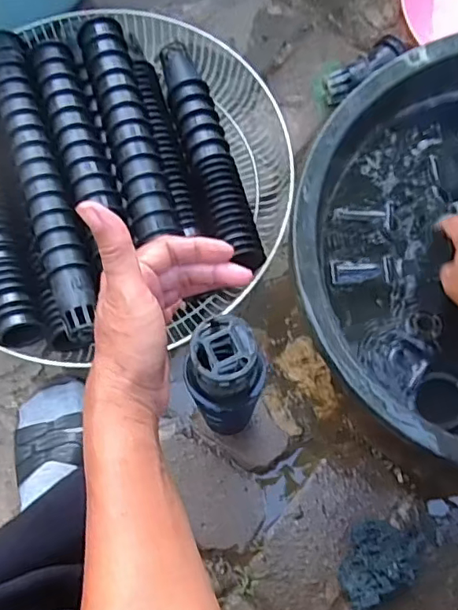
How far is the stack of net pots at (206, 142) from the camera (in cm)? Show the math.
Opposite edges: (170, 44), (250, 270)
True size ≈ 27.4 cm
Apparent size = √((250 − 170)² + (270 − 44)²) = 240 px
Focal length ≈ 560 px
Distance from the camera = focal length × true size / apparent size = 560 × 27.4 / 240 = 63.9 cm
